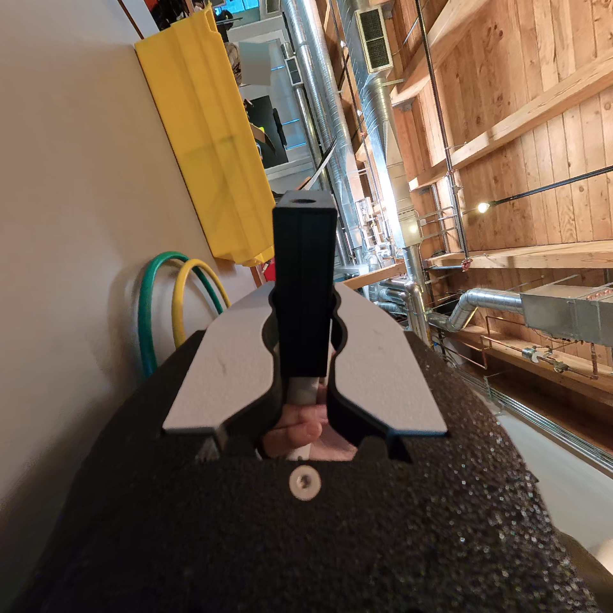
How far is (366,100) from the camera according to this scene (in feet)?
11.389

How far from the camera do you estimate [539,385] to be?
3.130 m

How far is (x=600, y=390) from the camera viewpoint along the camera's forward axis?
2253mm

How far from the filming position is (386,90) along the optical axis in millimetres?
3372

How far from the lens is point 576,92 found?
1.754 m

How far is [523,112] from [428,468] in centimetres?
314.5

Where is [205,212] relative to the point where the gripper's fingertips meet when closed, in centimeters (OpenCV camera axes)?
(-13.3, -11.4, 19.7)

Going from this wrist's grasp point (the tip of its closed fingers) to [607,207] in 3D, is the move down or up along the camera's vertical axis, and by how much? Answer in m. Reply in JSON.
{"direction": "up", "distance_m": 0.790}

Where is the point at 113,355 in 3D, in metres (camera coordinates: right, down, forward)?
(-0.087, 0.022, 0.116)

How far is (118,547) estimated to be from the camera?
0.041 metres

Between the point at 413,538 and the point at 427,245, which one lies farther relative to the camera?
the point at 427,245

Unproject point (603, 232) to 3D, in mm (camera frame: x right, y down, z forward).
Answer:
(2500, -619, 2165)

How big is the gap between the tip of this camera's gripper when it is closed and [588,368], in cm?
355.0

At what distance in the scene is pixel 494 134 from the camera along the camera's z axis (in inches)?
94.78

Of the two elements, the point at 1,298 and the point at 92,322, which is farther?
the point at 92,322

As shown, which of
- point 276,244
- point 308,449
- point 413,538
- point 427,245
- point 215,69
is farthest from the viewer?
point 427,245

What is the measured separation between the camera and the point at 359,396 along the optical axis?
7.0 centimetres

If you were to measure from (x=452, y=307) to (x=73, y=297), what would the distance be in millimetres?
4676

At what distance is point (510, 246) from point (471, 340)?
126.4cm

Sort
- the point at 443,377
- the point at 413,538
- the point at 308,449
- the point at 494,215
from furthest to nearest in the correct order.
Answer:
the point at 494,215, the point at 308,449, the point at 443,377, the point at 413,538

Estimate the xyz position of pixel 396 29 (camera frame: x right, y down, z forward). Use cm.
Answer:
(129.1, -399.6, 370.6)

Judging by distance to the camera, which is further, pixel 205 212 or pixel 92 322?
pixel 205 212

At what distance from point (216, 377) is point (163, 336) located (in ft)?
0.356

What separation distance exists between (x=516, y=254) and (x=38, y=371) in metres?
3.453

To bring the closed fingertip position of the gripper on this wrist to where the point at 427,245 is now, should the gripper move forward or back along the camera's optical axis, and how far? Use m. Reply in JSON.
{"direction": "forward", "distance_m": 4.186}

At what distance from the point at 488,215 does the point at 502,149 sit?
0.731 meters

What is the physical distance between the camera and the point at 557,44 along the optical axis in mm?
2054
